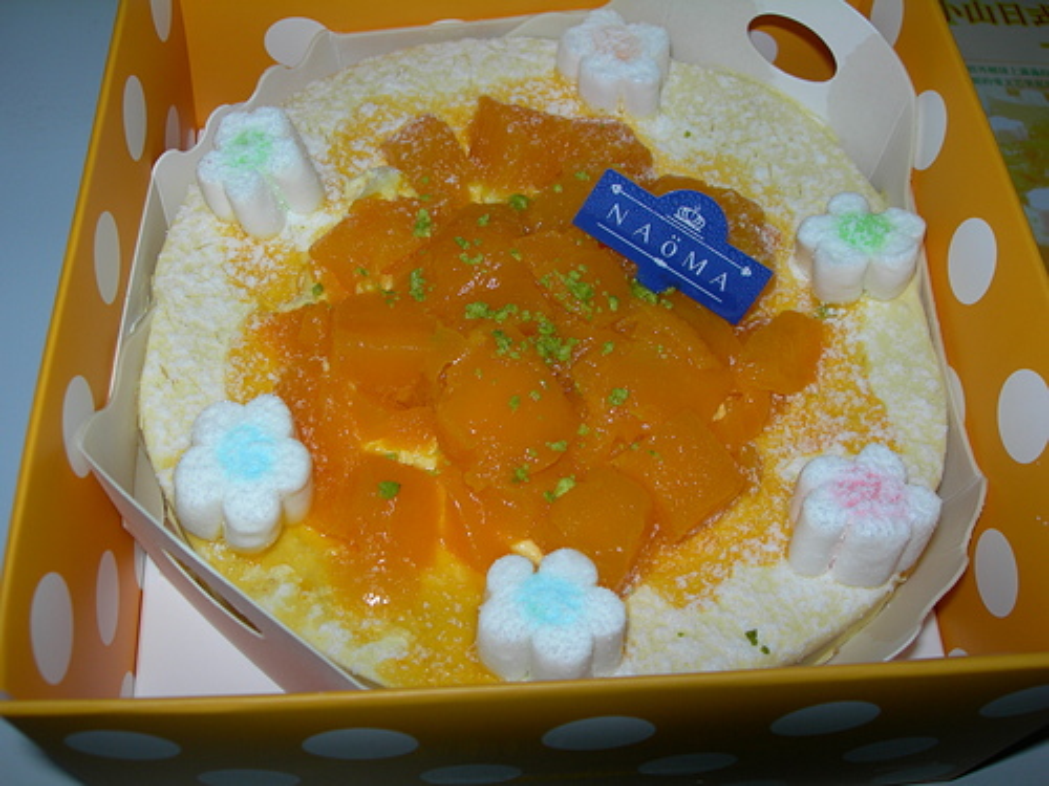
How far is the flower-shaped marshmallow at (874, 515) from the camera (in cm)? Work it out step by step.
Endpoints: (790, 513), (940, 513)
Real span ≈ 3.2 cm
Span in the image = 940 - 790 = 150 px
Focal length ≈ 1150 px
Depth = focal length * real span / span in the image = 1150 * 3.2 / 150 = 24.5 cm
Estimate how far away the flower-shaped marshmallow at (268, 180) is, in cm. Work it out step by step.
Endpoints: (220, 119), (285, 226)
Real span ≈ 3.2 cm
Span in the image = sqrt((285 - 220)^2 + (226 - 119)^2) = 125 px
Depth = focal length * real span / span in the image = 1150 * 3.2 / 125 = 29.4 cm
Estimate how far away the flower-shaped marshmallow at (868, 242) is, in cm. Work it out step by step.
Endpoints: (795, 249), (921, 249)
Real span ≈ 3.1 cm
Span in the image = 921 - 795 = 126 px
Depth = focal length * real span / span in the image = 1150 * 3.1 / 126 = 28.3 cm
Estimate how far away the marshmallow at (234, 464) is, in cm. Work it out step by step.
Endpoints: (259, 395), (258, 551)
Real span ≈ 3.3 cm
Span in the image = sqrt((259 - 258)^2 + (551 - 395)^2) = 156 px
Depth = focal length * real span / span in the image = 1150 * 3.3 / 156 = 24.3 cm
